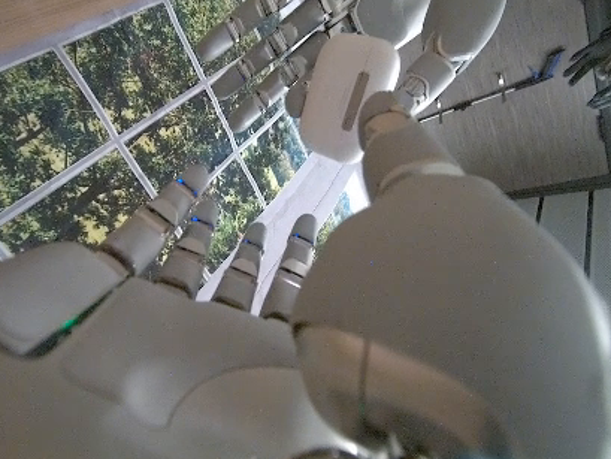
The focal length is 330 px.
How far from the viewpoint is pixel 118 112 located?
0.450 meters

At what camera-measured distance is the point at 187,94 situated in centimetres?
54.2

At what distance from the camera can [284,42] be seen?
0.787ft

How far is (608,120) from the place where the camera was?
1.882m

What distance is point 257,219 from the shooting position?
0.672 meters

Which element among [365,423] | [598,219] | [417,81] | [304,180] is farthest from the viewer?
[598,219]

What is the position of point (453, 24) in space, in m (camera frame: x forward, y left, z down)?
(0.206, -0.082, -0.108)

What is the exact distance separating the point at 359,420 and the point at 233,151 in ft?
2.019

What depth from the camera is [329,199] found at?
88.7 centimetres

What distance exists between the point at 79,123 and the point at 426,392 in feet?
1.662

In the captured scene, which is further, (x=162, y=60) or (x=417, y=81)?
(x=162, y=60)

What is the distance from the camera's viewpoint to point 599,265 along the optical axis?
5.450ft

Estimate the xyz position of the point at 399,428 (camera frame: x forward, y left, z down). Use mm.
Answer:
(49, -13, 26)

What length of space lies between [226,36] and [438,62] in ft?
0.435

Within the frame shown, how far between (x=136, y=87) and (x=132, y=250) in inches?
18.55

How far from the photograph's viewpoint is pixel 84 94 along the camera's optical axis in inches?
16.21

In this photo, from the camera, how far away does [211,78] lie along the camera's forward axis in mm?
584

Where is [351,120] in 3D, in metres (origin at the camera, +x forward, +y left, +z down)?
(0.176, -0.022, -0.052)

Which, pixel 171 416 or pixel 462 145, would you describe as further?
pixel 462 145

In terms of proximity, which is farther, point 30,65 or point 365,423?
point 30,65

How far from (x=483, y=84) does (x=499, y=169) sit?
0.486m

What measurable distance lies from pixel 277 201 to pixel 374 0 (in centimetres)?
50.9

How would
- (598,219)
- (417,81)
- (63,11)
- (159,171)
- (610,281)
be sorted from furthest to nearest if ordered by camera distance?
(598,219)
(610,281)
(159,171)
(63,11)
(417,81)
